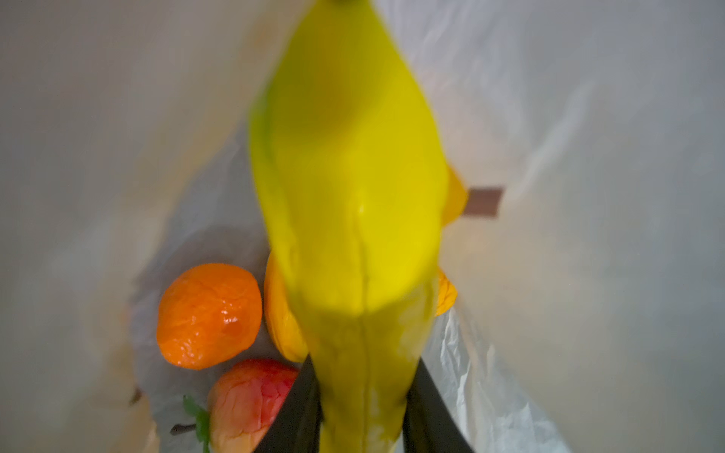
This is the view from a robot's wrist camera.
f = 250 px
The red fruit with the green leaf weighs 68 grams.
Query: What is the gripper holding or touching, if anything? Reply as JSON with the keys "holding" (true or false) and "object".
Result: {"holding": true, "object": "long yellow fruit-like object"}
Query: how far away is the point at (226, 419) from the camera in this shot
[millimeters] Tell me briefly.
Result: The point at (226, 419) is at a depth of 147 millimetres.
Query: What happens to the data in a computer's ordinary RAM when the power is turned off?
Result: The data in ordinary RAM is lost when the power is turned off.
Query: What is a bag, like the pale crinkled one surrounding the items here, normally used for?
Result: A bag is normally used for holding and carrying things.
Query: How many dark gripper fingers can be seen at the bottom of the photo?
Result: Two dark gripper fingers can be seen.
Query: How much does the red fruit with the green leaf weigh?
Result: The red fruit with the green leaf weighs 68 grams.
